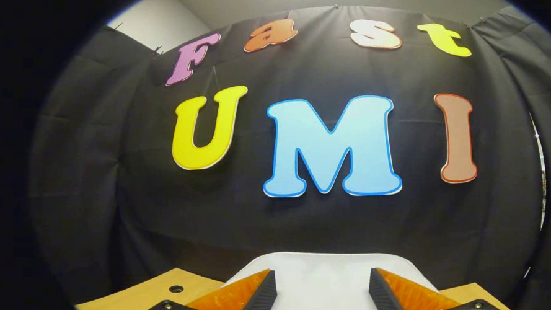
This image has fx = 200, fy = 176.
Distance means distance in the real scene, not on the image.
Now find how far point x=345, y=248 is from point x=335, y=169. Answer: That's roughly 23.4 cm.
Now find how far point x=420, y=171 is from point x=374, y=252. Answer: That's roughly 27.0 cm.
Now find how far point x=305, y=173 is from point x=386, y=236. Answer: That's roughly 27.9 cm.
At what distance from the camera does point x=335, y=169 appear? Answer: Somewhere near 43.9 cm.
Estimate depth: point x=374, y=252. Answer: 39.9 cm or so.
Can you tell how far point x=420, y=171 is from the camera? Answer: Depth: 39.0 cm.
